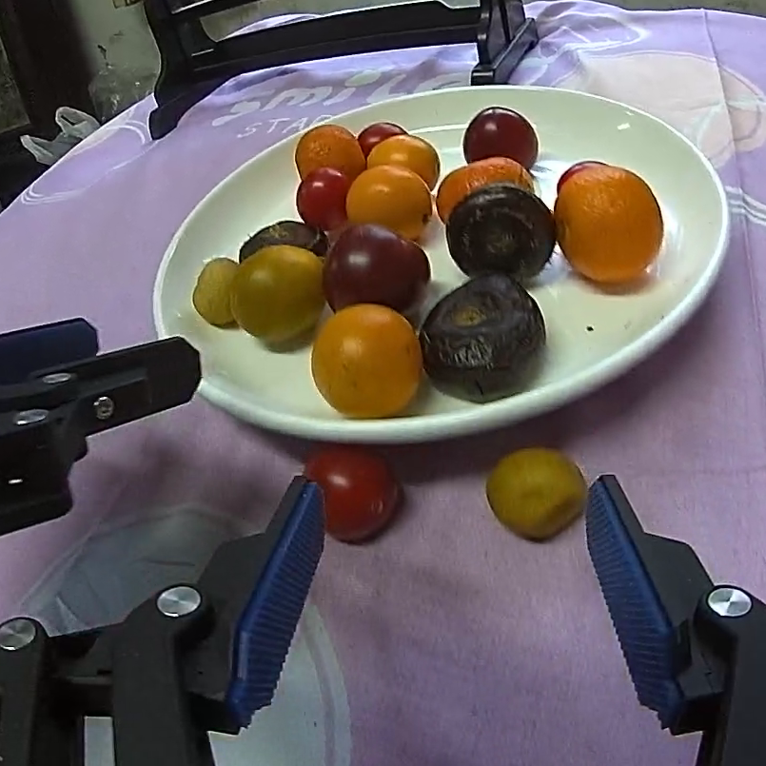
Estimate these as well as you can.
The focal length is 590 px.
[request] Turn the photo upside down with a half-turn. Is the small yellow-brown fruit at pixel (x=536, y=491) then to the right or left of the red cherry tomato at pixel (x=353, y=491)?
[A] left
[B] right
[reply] A
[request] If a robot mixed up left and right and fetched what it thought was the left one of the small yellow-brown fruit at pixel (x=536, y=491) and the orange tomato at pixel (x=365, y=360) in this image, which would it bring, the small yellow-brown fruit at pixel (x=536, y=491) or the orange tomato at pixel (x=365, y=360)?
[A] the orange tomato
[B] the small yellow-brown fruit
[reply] B
